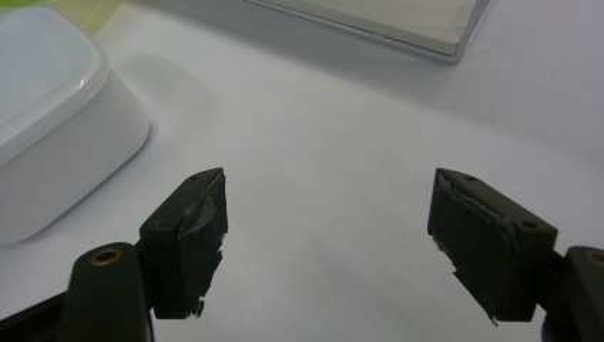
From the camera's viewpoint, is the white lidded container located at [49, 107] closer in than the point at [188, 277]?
No
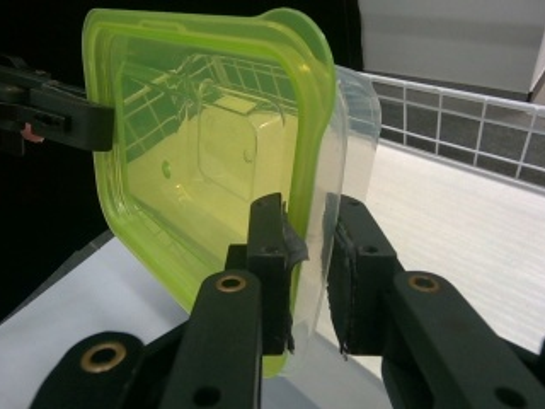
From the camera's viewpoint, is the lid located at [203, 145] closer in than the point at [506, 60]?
Yes
